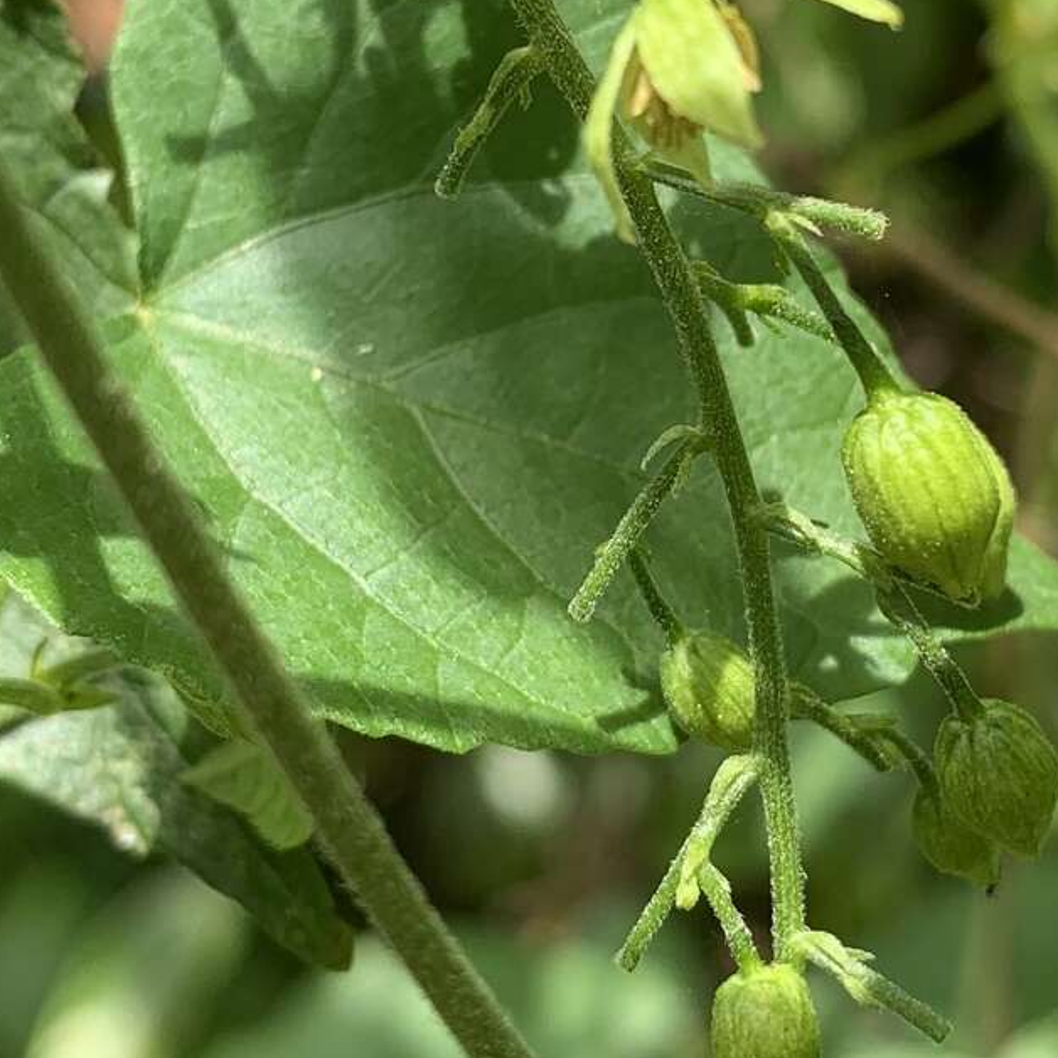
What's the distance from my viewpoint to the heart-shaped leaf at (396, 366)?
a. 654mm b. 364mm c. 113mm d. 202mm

d. 202mm

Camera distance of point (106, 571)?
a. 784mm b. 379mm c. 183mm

c. 183mm

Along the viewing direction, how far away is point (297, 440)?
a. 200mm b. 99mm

a. 200mm

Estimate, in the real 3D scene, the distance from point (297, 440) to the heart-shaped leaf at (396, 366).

7mm

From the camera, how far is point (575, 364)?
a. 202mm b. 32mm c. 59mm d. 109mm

a. 202mm

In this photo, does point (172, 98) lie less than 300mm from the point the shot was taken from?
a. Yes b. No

a. Yes

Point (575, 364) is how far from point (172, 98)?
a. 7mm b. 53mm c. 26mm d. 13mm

c. 26mm

